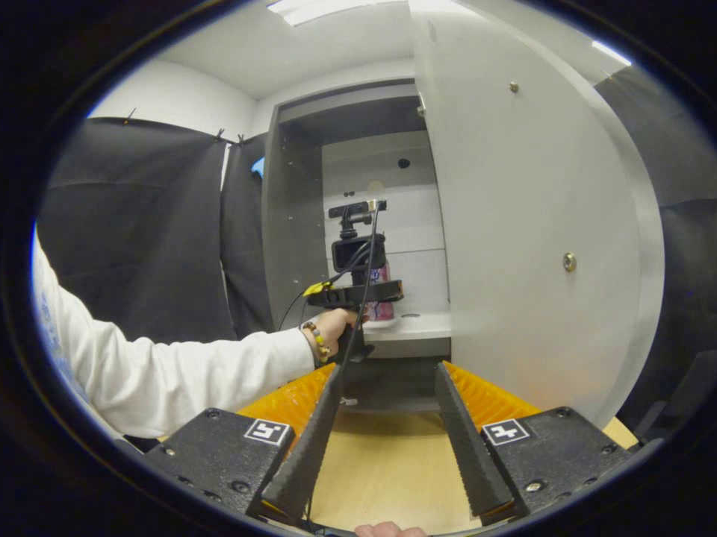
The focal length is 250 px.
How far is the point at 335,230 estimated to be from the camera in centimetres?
75.2

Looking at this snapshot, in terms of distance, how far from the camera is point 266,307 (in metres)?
1.068

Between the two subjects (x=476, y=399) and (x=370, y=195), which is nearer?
(x=476, y=399)

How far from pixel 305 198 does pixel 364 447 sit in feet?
2.500

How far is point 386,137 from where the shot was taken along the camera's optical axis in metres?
0.677

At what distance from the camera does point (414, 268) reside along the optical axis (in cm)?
68.4

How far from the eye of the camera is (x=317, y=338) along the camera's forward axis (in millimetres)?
332

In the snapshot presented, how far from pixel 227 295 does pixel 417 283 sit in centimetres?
97.6

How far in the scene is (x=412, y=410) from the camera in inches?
16.94

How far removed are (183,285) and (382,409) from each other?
3.300ft

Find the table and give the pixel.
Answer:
(385,462)

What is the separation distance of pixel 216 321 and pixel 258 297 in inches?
10.73

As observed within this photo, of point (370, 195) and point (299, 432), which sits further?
point (370, 195)

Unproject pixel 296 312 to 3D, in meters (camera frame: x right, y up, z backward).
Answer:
(-0.149, -0.115, -0.545)

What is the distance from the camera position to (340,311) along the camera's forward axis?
0.376 meters

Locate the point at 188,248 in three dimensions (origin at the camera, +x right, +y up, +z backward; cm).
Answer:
(-82.0, 11.1, -93.8)

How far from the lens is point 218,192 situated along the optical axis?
3.507ft

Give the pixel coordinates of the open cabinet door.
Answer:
(527, 223)

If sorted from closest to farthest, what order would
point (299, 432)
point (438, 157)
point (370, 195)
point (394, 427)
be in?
point (299, 432) < point (438, 157) < point (394, 427) < point (370, 195)
